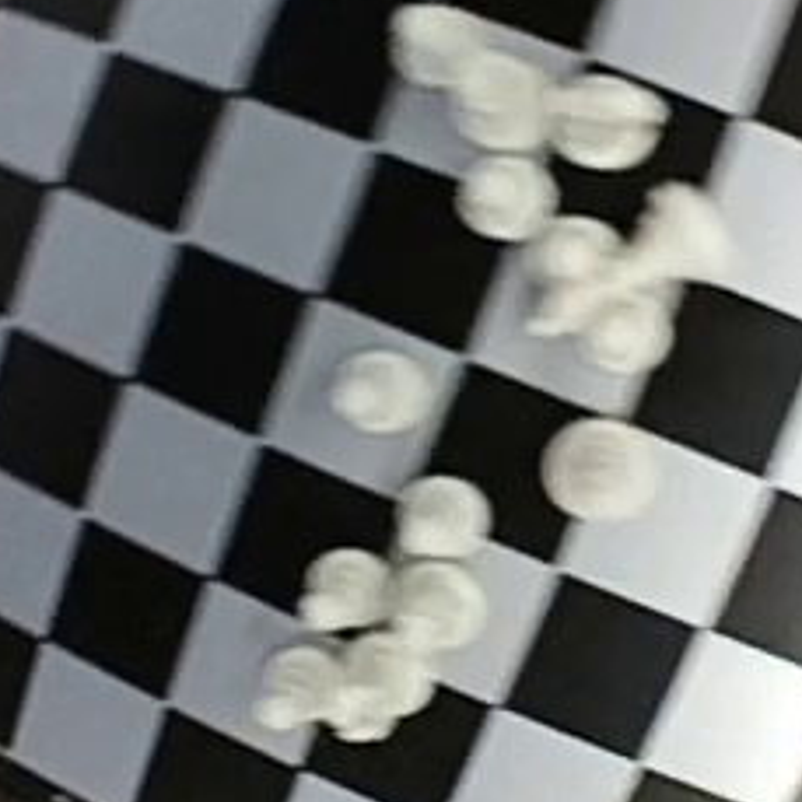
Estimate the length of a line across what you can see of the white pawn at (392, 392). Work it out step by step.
Actual size ≈ 1.9 cm
Edges: (330, 392), (429, 392)
Size in pixels = 429 - 330 = 99 px
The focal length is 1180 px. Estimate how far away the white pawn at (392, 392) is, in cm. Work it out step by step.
Distance = focal length * actual size / size in pixels = 1180 * 1.9 / 99 = 22.6 cm
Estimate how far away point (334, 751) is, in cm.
23.5
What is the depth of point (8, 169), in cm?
24.4
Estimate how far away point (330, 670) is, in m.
0.231
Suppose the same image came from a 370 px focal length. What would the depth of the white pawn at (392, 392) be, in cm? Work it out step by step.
Distance = focal length * actual size / size in pixels = 370 * 1.9 / 99 = 7.1 cm
